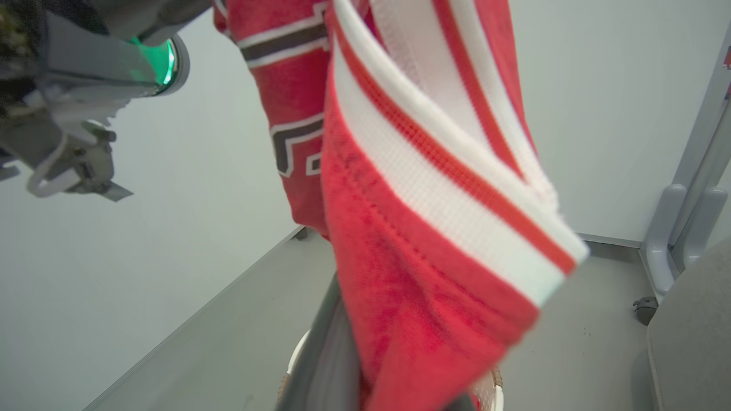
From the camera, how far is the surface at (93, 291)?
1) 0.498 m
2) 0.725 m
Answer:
1
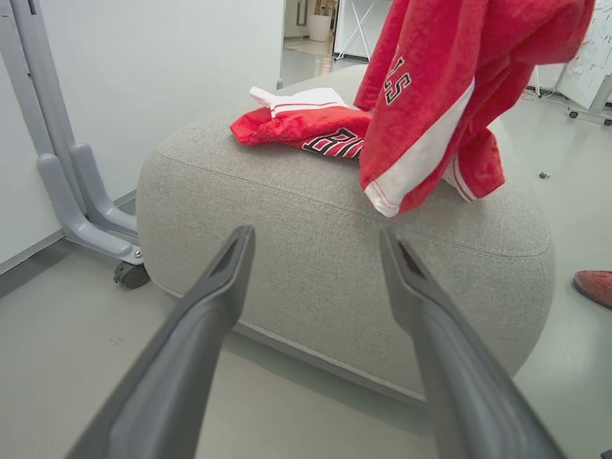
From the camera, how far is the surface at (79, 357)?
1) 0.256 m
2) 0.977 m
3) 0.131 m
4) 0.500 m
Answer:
4
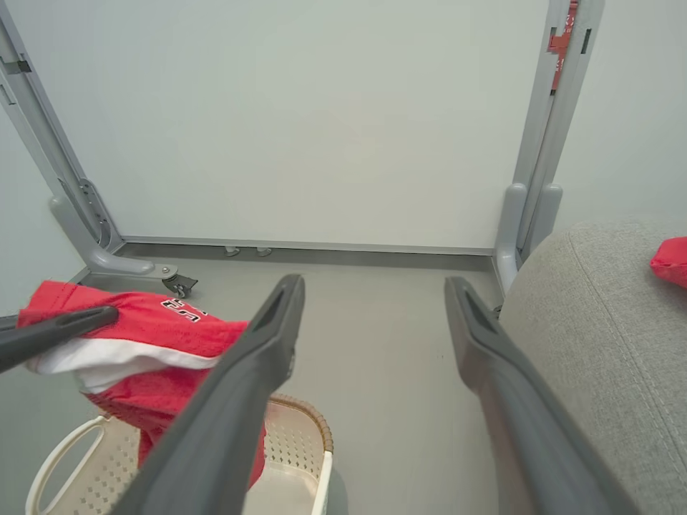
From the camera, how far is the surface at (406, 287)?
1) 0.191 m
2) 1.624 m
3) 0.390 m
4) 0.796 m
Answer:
4
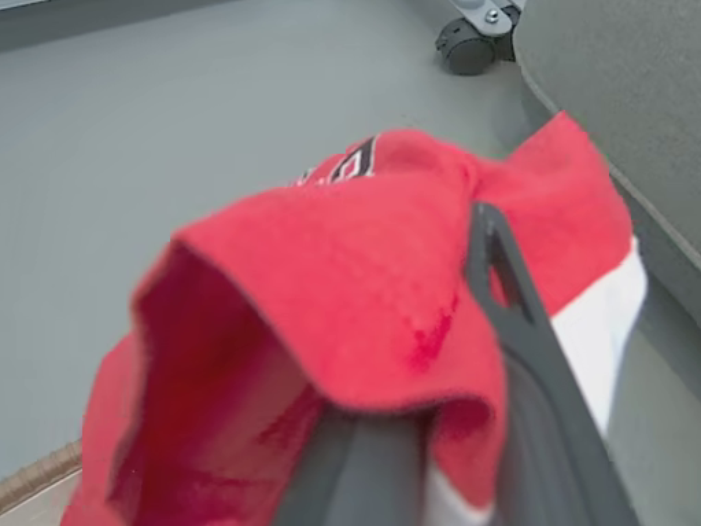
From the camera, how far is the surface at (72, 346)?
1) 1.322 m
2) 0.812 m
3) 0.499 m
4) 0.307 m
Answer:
3
